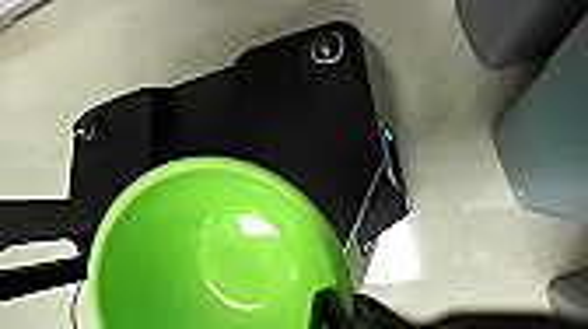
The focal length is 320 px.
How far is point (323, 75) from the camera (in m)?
0.490
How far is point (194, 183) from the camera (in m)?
0.167
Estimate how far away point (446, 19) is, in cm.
70.9
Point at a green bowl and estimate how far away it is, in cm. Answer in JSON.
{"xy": [218, 257], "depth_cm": 18.0}
